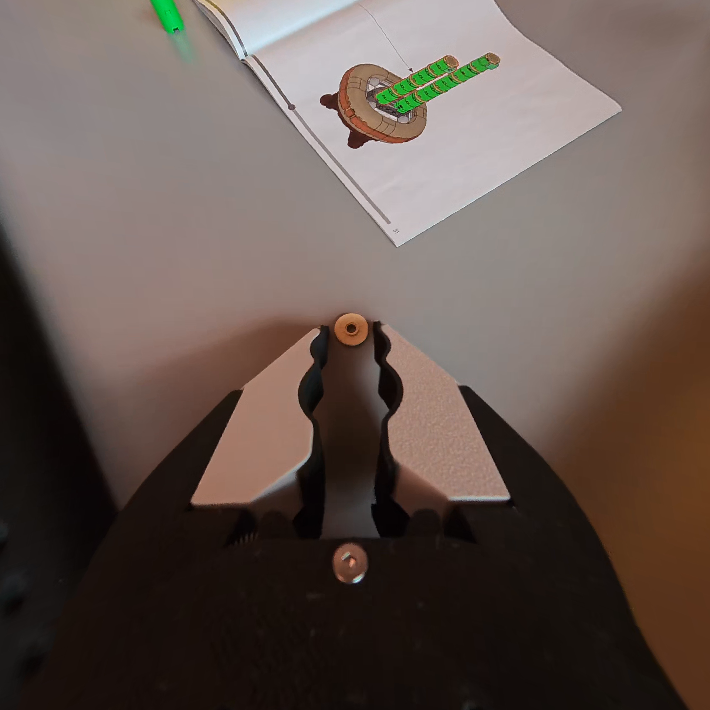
spatial distance the surface at 275,488 to the grey table located at 154,192:
21.0 cm
the grey table located at 154,192 vs the surface at 506,267 farther:
The grey table located at 154,192
the surface at 256,461 distance from viewpoint:
7.2 cm
distance camera to the surface at 275,488:
6.6 cm
estimated depth of the surface at 596,417:
13.9 cm
distance camera to the surface at 633,334:
14.9 cm
